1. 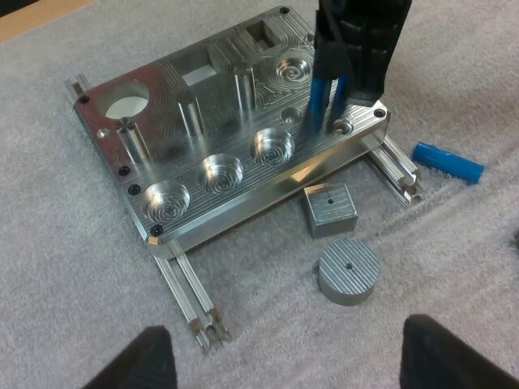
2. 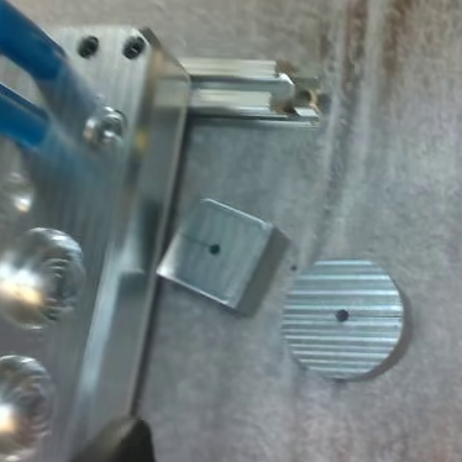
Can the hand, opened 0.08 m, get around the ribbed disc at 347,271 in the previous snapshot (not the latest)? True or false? True
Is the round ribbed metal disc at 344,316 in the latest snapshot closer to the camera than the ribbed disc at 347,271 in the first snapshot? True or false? True
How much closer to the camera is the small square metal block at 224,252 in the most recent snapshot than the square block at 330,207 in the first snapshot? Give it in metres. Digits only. 0.117
